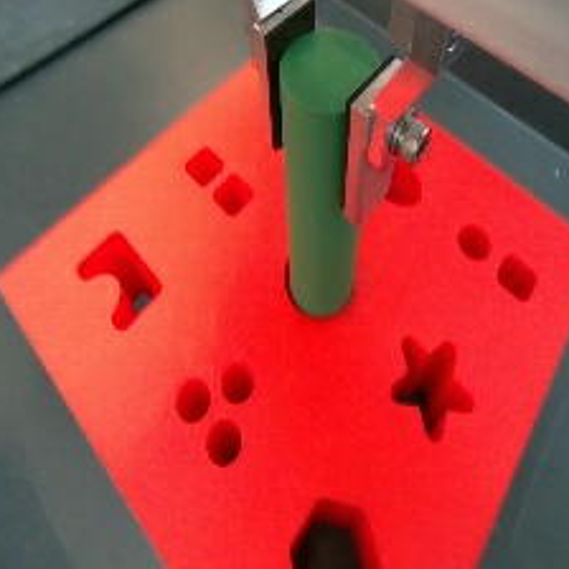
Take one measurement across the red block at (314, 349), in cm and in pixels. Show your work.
Real size ≈ 24.5 cm
Edges: (41, 240), (526, 434)
Apparent size = √((526 - 41)² + (434 - 240)²) = 522 px
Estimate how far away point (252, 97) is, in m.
0.260
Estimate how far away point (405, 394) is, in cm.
21.1
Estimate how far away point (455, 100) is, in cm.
33.7
